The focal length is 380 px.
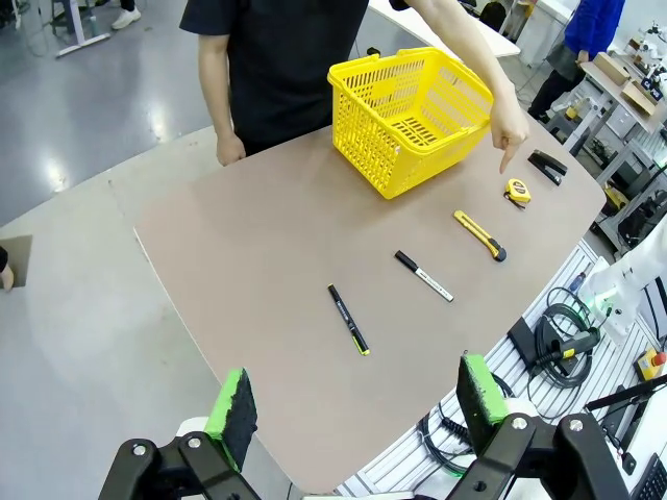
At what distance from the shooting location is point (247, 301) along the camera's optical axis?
605 mm

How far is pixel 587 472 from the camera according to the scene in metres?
0.06

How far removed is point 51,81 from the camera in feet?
6.69

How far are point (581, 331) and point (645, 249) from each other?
29.3 centimetres

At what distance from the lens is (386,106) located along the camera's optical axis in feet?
2.77

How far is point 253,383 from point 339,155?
1.655 ft

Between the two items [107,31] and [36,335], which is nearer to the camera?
[36,335]

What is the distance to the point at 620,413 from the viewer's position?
2.438 feet

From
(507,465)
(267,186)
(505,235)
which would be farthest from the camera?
(505,235)

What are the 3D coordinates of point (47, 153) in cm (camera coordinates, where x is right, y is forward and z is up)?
(-167.0, 171.7, 58.5)

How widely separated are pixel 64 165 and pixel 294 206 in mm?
1784

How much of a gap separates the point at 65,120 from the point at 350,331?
2.35m

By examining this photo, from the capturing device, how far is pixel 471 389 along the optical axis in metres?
0.11

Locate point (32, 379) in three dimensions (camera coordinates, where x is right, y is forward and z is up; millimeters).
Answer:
(-1241, 1150, -525)

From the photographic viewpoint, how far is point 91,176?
66.91 inches

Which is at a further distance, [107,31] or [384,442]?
[107,31]

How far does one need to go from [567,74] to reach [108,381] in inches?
124.52

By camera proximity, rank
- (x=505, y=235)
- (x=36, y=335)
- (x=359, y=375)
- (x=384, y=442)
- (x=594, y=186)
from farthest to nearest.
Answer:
(x=36, y=335), (x=594, y=186), (x=505, y=235), (x=359, y=375), (x=384, y=442)

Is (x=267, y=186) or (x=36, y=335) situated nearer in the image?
(x=267, y=186)

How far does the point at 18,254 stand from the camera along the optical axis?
1389 mm

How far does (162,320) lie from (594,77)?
2.56 meters

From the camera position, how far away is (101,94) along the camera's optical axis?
203.0 centimetres

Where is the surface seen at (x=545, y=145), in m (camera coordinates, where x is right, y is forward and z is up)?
(0.665, 1.016, 0.336)
